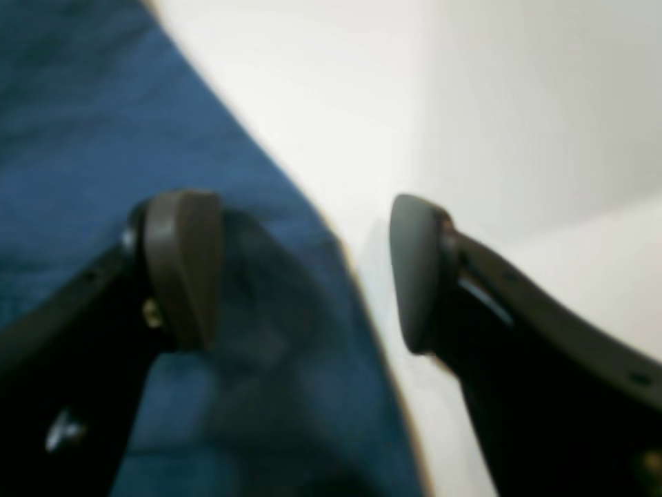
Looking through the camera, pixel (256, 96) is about 126 mm away.
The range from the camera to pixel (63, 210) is 107 mm.
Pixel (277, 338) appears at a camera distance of 104 mm.
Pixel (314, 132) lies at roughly 125 mm from the camera.
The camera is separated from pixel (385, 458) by 104 mm.
